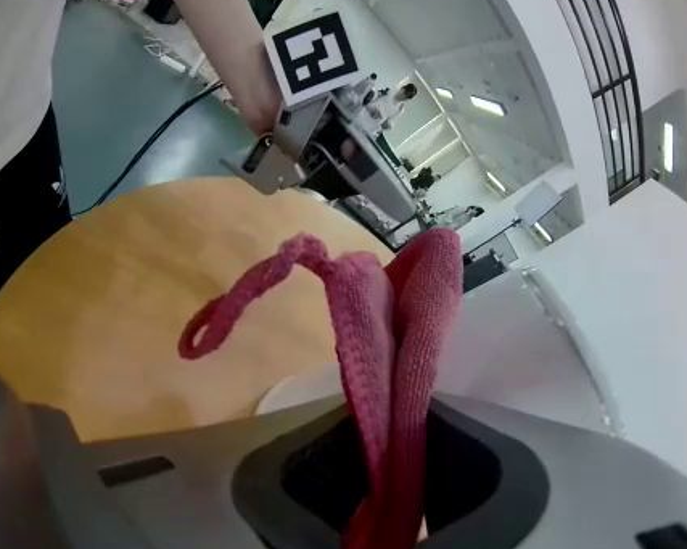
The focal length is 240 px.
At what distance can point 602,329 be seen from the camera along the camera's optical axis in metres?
1.691

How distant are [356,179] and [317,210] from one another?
360 millimetres

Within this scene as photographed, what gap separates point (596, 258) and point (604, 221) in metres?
0.674

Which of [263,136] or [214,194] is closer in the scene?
[263,136]

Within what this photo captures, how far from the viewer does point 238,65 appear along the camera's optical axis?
0.534 feet

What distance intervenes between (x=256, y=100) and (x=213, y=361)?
24.2 centimetres

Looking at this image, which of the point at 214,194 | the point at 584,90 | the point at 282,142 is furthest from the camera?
the point at 584,90

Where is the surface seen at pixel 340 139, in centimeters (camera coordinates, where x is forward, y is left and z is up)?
(19.6, 0.6, 11.6)

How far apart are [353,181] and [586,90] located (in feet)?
11.103

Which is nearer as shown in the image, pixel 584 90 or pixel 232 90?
pixel 232 90

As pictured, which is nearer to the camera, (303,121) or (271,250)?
(303,121)

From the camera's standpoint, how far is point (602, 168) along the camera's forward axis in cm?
186.2

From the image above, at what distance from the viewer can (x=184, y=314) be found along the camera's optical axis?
241mm

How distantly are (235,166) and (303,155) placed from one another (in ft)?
0.219

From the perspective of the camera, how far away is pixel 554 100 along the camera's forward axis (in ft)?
5.380

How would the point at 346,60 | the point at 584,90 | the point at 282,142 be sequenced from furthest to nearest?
the point at 584,90 > the point at 282,142 > the point at 346,60

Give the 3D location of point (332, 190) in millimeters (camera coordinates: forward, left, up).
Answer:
(277, 15, 97)

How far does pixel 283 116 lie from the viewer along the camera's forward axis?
0.174 m

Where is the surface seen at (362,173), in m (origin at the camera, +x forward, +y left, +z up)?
(0.207, -0.015, 0.090)

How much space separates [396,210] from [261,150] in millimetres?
138

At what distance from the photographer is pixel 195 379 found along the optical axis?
0.702 ft

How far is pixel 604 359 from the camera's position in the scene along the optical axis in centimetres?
154.7

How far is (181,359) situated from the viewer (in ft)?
0.705
